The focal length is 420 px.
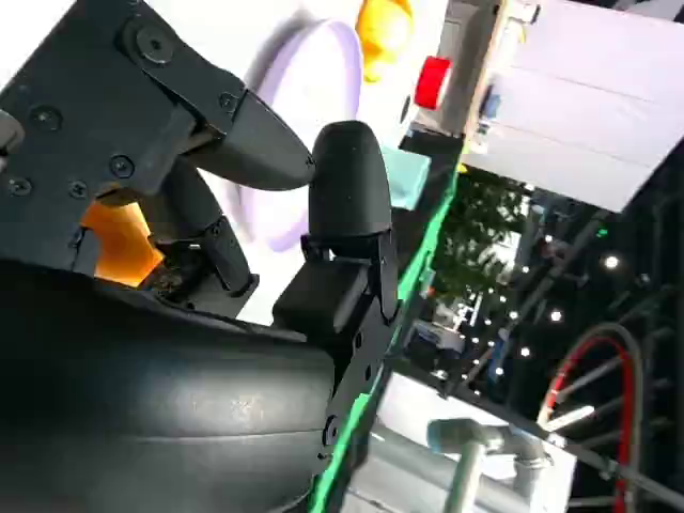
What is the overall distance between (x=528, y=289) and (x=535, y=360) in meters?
0.804

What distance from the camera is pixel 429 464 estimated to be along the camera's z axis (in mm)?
1696

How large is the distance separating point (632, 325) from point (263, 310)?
4.040 meters

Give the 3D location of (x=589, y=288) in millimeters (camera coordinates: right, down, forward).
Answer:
(2637, 292, 4440)

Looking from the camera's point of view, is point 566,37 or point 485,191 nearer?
point 566,37

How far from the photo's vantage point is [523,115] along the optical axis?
216.1 cm

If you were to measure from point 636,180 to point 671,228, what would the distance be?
175.1 centimetres

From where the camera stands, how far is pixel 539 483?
57.33 inches

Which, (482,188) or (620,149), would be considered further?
(482,188)

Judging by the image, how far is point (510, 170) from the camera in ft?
8.016

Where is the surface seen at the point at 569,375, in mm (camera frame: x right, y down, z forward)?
(2335, 1187, 4283)

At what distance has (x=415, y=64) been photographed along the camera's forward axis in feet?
2.348

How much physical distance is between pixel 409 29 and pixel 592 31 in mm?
1847

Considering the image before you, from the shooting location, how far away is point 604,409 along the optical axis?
3496 mm

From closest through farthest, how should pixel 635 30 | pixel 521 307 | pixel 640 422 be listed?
pixel 635 30
pixel 640 422
pixel 521 307

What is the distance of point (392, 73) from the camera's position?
0.606 meters

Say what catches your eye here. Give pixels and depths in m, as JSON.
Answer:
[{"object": "round purple plate", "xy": [311, 96], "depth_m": 0.370}, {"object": "teal mug", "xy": [408, 176], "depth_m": 0.558}]

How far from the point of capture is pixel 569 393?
4.167m
